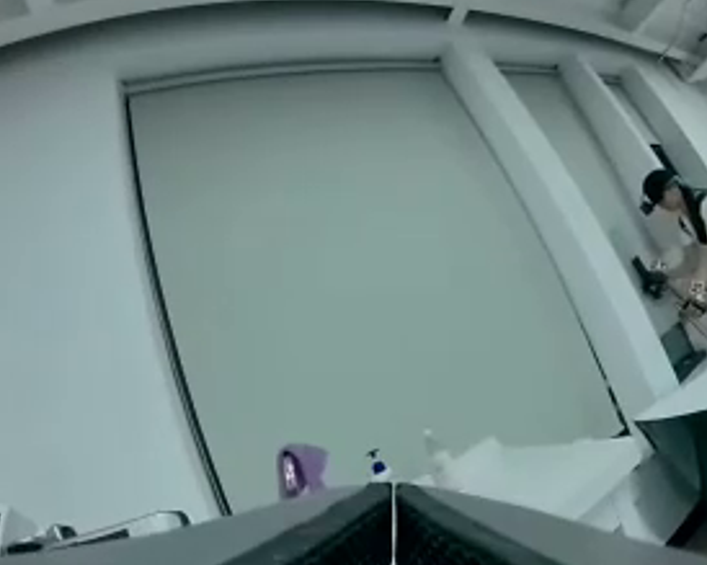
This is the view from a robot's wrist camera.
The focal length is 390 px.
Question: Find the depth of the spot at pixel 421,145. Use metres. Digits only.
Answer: 1.66

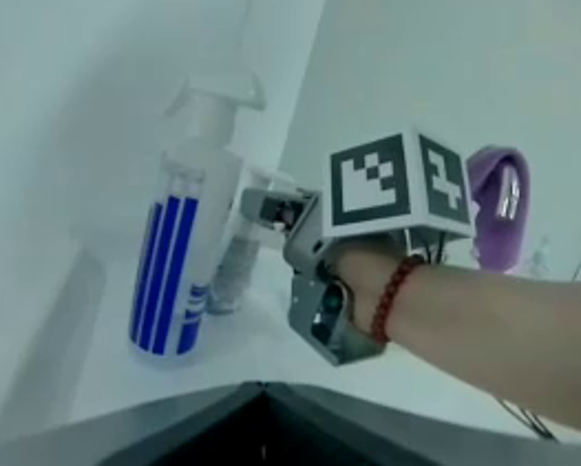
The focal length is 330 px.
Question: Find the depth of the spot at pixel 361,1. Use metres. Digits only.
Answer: 0.57

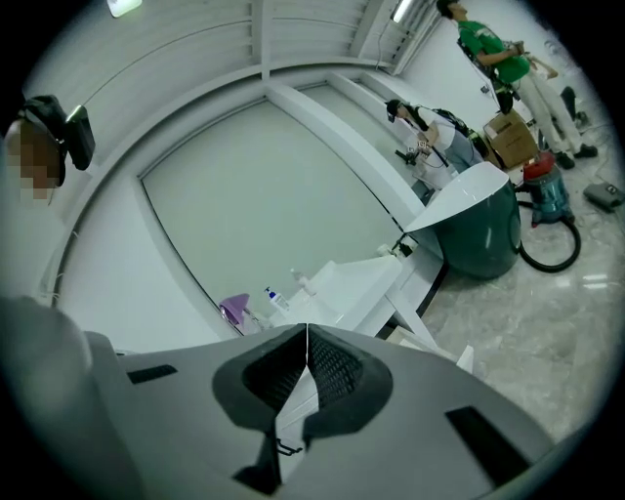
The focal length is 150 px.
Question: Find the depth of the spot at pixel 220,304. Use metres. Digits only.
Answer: 0.58

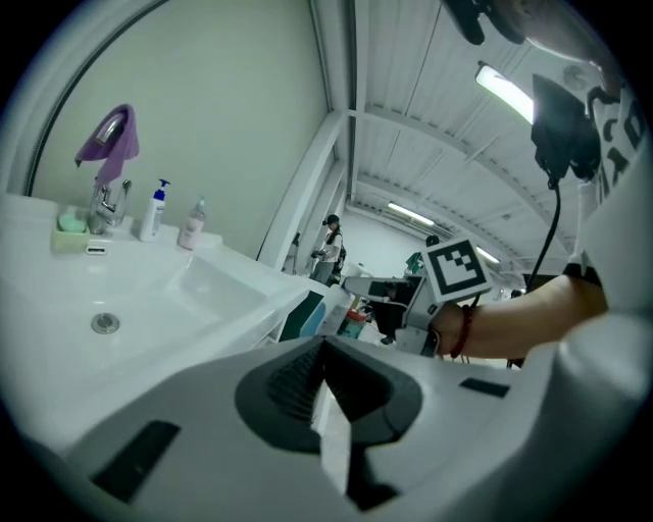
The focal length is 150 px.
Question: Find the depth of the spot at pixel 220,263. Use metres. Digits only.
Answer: 0.47

